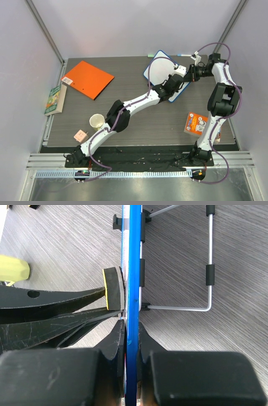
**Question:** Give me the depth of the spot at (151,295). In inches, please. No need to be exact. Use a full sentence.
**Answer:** The z-distance from the camera to the spot at (151,295) is 11 inches.

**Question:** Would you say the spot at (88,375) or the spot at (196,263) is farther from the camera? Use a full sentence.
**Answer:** In terms of distance to the camera, between the spot at (88,375) and the spot at (196,263) the larger belongs to the spot at (196,263).

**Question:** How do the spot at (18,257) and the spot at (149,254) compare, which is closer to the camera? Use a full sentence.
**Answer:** Measured from the camera, the closer of the spot at (18,257) and the spot at (149,254) is the spot at (149,254).

